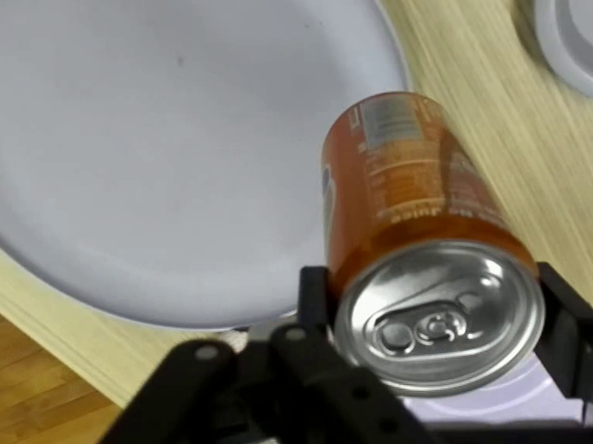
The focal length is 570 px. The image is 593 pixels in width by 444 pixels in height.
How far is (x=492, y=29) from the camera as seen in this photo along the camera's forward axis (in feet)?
0.93

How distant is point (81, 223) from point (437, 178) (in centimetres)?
25.7

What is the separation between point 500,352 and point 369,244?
45 millimetres

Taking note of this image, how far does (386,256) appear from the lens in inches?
5.49

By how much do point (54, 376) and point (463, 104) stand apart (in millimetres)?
1443

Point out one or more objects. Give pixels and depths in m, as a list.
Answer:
- round grey plate [145,133]: 0.320 m
- orange soda can [398,166]: 0.165 m

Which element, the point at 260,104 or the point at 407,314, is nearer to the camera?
the point at 407,314

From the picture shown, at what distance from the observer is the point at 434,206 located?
145 millimetres

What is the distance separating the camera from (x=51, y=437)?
63.13 inches

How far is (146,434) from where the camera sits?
92 millimetres

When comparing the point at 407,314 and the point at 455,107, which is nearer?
the point at 407,314

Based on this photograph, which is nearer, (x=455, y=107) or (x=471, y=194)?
(x=471, y=194)

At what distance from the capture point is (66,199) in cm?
34.2

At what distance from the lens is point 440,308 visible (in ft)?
0.47

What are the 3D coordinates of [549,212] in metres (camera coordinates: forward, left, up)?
(0.336, -0.153, 0.006)

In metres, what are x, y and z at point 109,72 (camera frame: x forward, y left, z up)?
(0.303, 0.097, 0.078)

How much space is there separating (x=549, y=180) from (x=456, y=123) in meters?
0.07

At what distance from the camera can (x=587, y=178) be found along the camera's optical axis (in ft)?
1.06
